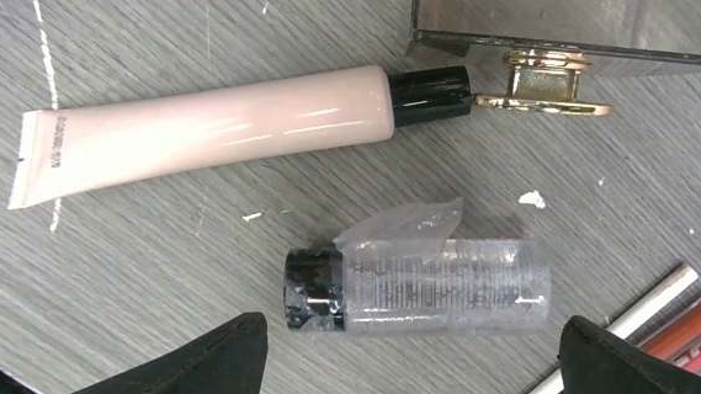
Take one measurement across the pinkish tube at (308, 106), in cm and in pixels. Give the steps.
Physical size ≈ 14.9 cm
Opposite edges: (18, 161), (467, 77)
Size in the image = √((467 - 18)² + (161 - 77)²) = 457 px
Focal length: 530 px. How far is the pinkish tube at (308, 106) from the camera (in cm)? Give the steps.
Depth = focal length · physical size / size in the image = 530 · 14.9 / 457 = 17.3 cm
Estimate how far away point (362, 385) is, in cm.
22.3
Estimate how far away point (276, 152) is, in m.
0.18
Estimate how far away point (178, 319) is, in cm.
20.8
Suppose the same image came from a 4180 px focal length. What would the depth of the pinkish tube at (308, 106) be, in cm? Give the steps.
Depth = focal length · physical size / size in the image = 4180 · 14.9 / 457 = 136.3 cm
